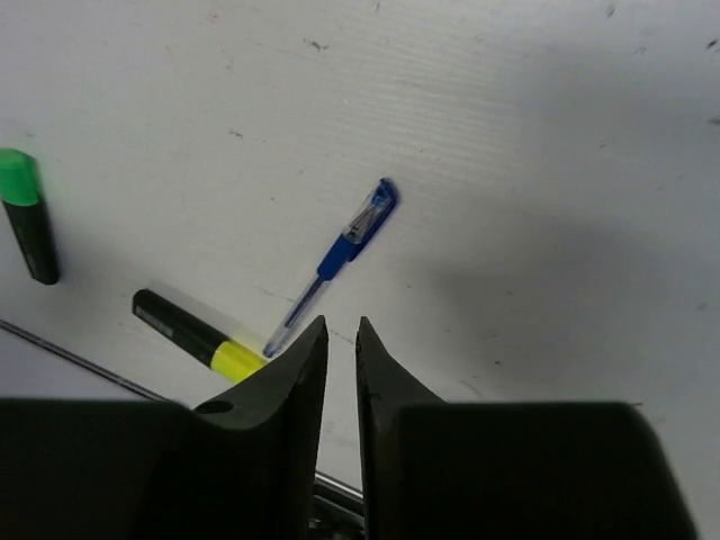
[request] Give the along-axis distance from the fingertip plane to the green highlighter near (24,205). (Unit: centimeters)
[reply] approximately 14.2 cm
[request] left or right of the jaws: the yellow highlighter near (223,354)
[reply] left
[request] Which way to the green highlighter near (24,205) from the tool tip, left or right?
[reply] left
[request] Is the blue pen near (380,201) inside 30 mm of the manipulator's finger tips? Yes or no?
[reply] no
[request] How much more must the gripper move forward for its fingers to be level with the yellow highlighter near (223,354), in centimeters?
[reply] approximately 6.4 cm
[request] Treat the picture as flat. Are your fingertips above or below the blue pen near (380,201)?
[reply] below
